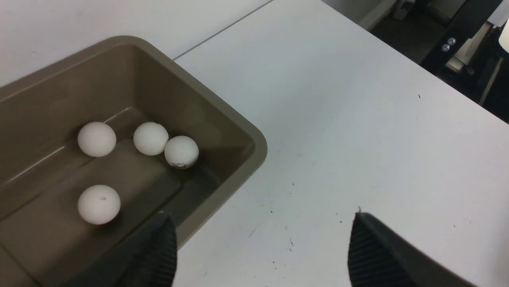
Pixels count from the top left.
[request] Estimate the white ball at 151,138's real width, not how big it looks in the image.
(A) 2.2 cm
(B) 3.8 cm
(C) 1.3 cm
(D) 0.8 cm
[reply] B
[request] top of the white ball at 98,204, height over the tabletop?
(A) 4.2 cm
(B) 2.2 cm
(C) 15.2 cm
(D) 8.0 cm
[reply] A
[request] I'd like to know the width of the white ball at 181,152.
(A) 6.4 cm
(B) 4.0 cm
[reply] B
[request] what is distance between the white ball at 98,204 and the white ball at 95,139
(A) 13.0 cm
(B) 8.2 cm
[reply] B
